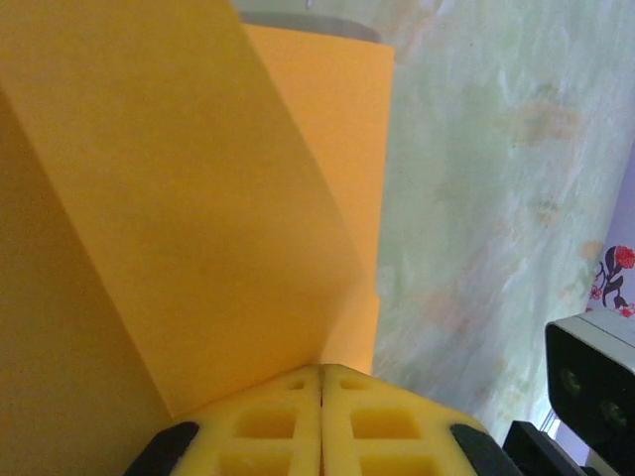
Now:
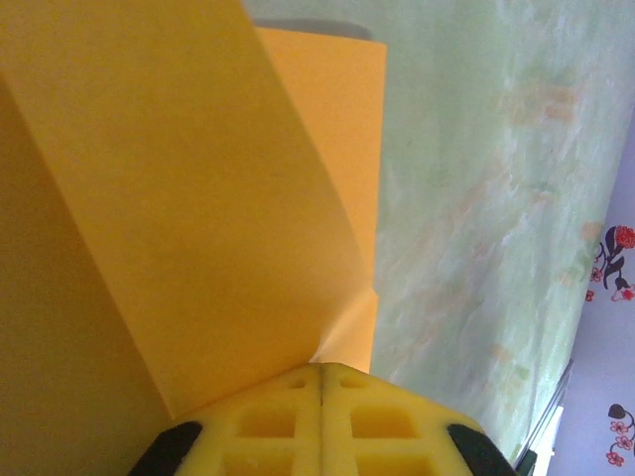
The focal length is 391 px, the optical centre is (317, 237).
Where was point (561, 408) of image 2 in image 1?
[558, 420]
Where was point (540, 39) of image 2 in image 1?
[546, 99]
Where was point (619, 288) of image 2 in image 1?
[618, 306]
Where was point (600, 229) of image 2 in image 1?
[601, 248]
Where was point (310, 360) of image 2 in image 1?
moved
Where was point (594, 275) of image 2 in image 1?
[594, 293]
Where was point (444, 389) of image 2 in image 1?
hidden
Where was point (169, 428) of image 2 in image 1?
on the gripper
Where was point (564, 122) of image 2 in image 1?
[566, 163]
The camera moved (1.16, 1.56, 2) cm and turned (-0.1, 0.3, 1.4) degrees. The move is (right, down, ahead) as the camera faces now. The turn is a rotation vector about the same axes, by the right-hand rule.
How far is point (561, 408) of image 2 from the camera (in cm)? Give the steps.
In image 1: (558, 420)
Lens distortion: small
Without the rotation = (558, 420) rotated by (0.1, -0.3, -1.4) degrees = (559, 413)
Shift in y = 413 - 408 = 5 px, too small to triangulate
Depth ≈ 58.7 cm
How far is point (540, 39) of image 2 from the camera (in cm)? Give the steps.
In image 1: (546, 99)
Lens distortion: small
Without the rotation = (546, 99) rotated by (0.1, -0.3, -1.4) degrees = (540, 93)
Shift in y = 93 - 39 = 54 px
Pixels from centre = 93 - 237 = -144 px
Depth = (focal length * move down - pixels from centre * move ahead) / shift = (391 * 1.56 - (-144) * 2) / 54 = (609.96 - (-288)) / 54 = 897.96 / 54 = 16.6 cm
